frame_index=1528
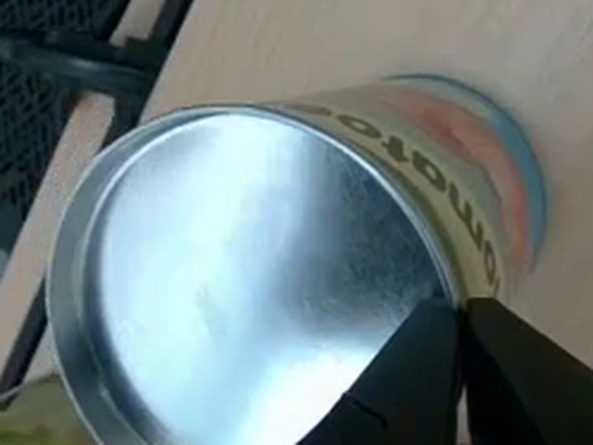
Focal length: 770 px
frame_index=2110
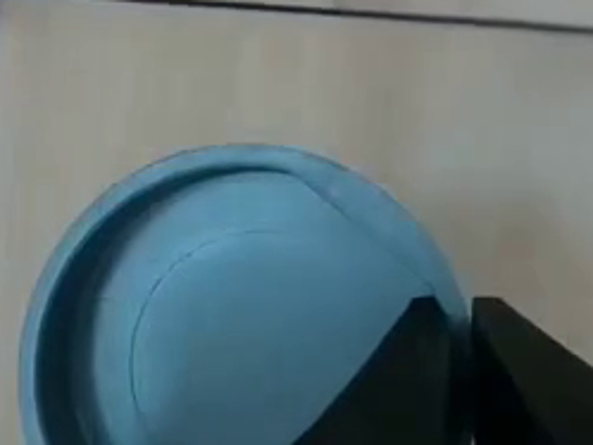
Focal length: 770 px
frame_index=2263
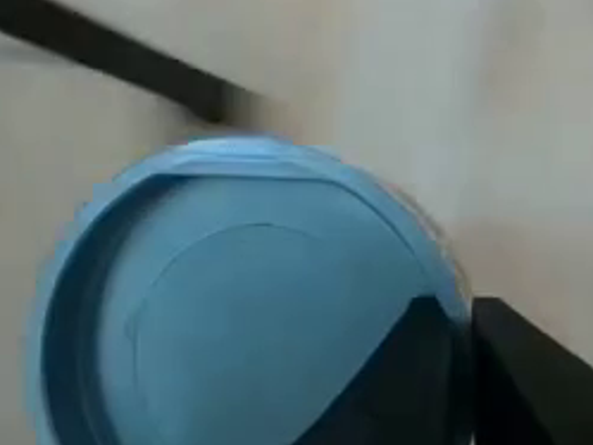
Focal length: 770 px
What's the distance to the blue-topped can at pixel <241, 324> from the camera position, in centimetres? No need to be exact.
About 11 cm.
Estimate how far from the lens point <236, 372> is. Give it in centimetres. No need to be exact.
About 11 cm.
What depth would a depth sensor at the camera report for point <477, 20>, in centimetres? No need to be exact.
About 21 cm.
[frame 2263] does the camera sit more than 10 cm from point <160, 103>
Yes.
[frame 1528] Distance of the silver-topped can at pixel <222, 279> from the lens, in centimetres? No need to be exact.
About 13 cm.
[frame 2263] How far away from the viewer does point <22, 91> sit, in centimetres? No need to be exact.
About 21 cm.
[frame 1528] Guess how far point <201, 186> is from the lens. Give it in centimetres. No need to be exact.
About 13 cm.
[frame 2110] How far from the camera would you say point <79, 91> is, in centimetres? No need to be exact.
About 23 cm.
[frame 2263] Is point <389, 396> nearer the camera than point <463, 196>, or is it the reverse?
Point <389, 396>.
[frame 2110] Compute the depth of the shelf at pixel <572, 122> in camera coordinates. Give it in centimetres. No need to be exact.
About 16 cm.
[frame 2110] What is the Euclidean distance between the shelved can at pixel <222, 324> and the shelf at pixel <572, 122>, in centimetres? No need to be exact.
About 10 cm.
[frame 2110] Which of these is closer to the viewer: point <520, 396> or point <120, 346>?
Point <520, 396>.
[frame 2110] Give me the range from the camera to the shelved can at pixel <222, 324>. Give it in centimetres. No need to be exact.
About 11 cm.
